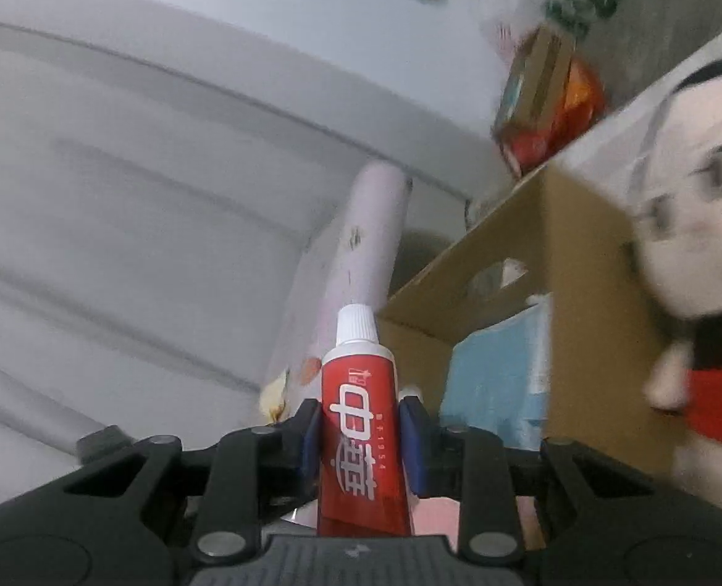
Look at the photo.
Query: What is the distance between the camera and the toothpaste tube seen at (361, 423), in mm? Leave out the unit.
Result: 115
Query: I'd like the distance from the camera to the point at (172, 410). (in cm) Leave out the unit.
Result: 114
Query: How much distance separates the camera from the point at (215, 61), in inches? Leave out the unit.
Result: 47
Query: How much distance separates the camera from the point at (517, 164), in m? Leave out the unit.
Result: 1.17
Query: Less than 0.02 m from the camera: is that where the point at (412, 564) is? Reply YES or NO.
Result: NO
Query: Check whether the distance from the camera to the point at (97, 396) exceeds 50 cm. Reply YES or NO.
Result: YES
